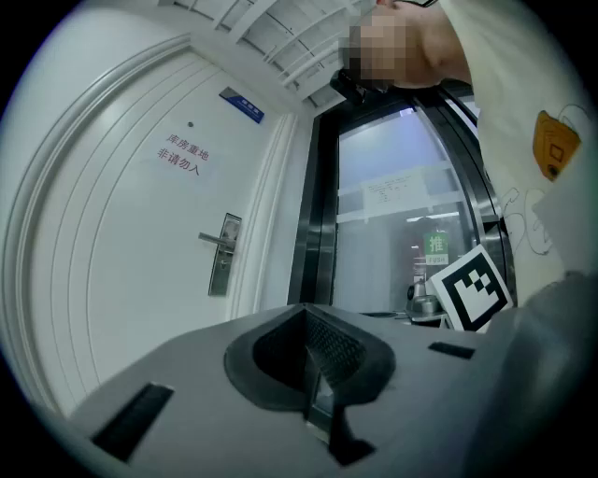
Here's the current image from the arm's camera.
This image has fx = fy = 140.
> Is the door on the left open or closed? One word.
Closed
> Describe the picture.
A fisheye view shows a white door with red Chinese writing on the left, a dark-framed glass door in the middle, and a person in a pale top on the right.
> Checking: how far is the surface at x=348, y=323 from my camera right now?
The depth is 7.7 cm.
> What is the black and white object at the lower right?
It is a square card with a blocky marker pattern on it.
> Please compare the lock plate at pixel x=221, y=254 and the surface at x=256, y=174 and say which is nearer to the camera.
I'd say the lock plate at pixel x=221, y=254.
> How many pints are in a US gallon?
There are 8 pints in a US gallon.
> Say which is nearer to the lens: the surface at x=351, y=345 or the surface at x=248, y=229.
The surface at x=351, y=345 is closest.
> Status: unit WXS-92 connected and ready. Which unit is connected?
The connected unit is WXS-92.
